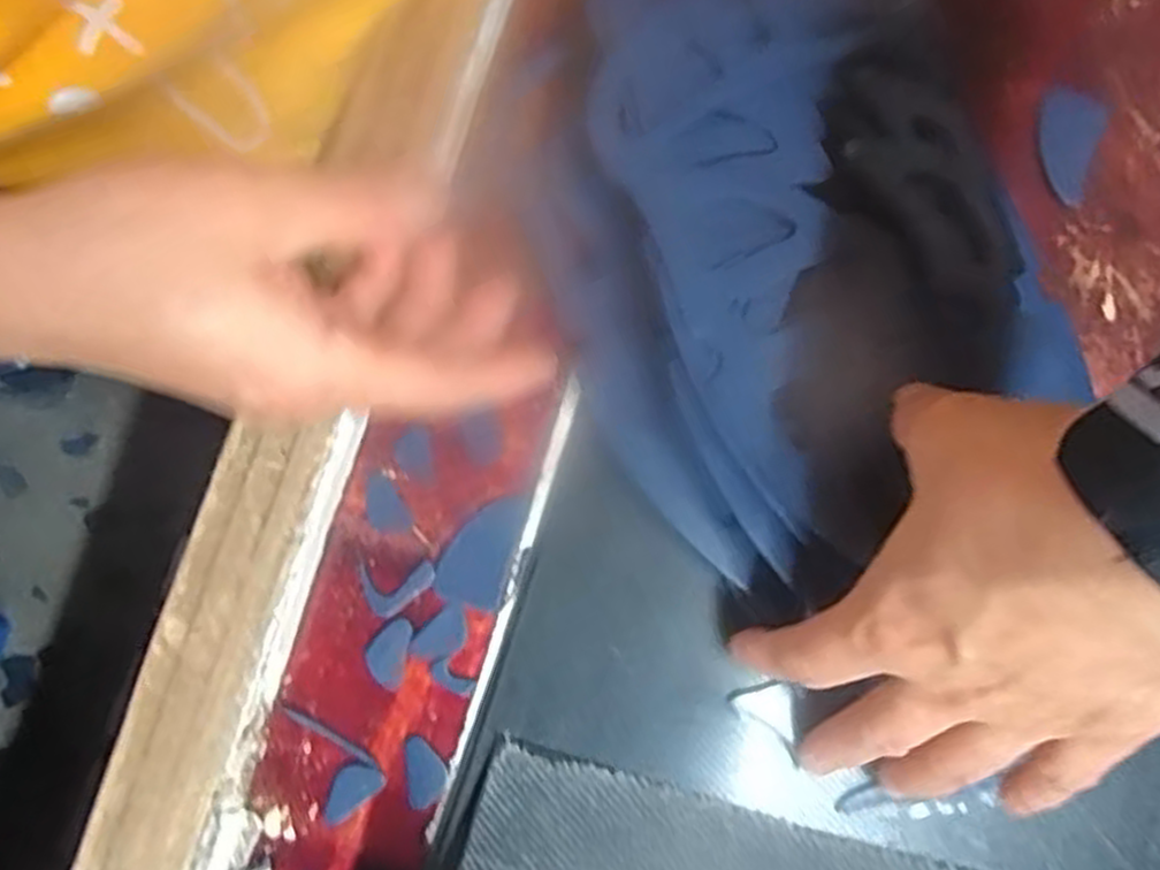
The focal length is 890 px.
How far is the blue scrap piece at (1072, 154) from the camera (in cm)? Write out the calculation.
Endpoints: (1090, 95), (1057, 198)
Actual size ≈ 3.9 cm
Size in pixels = √((1090 - 1057)² + (198 - 95)²) = 108 px
Depth = focal length · actual size / size in pixels = 890 · 3.9 / 108 = 32.1 cm
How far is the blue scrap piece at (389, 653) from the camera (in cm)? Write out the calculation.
Endpoints: (402, 617), (385, 689)
Actual size ≈ 2.4 cm
Size in pixels = √((402 - 385)² + (689 - 617)²) = 74 px
Depth = focal length · actual size / size in pixels = 890 · 2.4 / 74 = 28.9 cm
